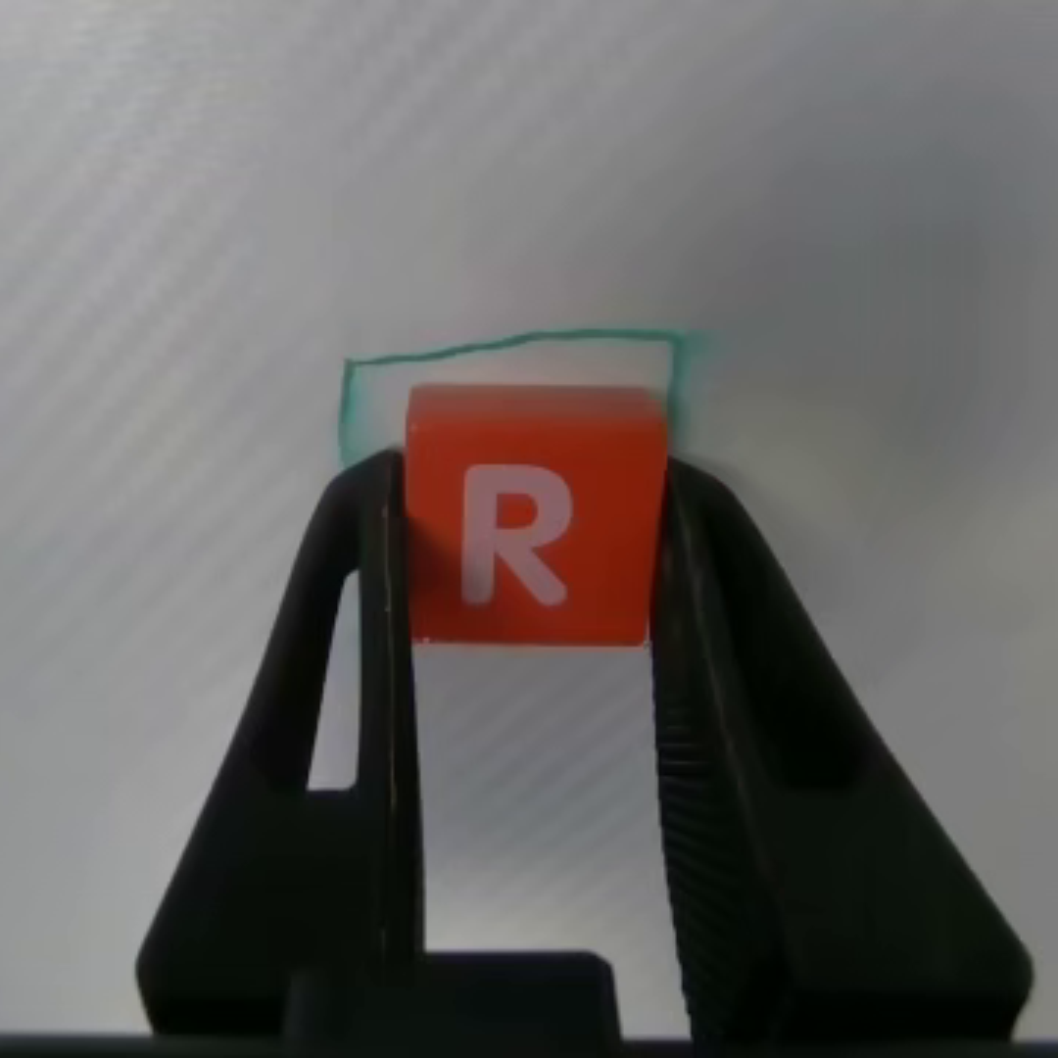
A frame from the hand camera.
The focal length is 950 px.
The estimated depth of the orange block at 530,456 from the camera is 10.7 centimetres.
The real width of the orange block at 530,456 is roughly 2.9 centimetres.
